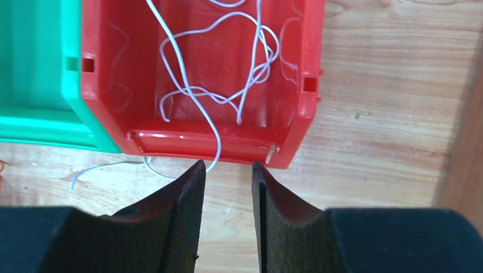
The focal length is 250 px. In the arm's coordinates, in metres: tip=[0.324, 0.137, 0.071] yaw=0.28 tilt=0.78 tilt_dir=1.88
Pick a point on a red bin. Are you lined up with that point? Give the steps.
Red bin: pixel (126, 82)
Where the gripper would land if lowered vertically: (231, 160)
Gap right in the picture ≈ -0.064 m
Gap up in the picture ≈ 0.052 m
Picture right, in the arm's axes = (cos(yaw), sin(yaw)) = (cos(0.28), sin(0.28)) = (0.961, 0.276)
Picture up, in the arm's axes = (-sin(yaw), cos(yaw)) = (-0.276, 0.961)
Move = gap right · picture right + gap up · picture up = -0.064 · (0.961, 0.276) + 0.052 · (-0.276, 0.961) = (-0.076, 0.032) m
Goal = tip + move = (0.324, 0.137) + (-0.076, 0.032) = (0.248, 0.169) m
Distance to move = √((-0.076)² + 0.032²) = 0.082 m
Lined up (within 0.02 m)? 0.082 ≥ 0.02, so no
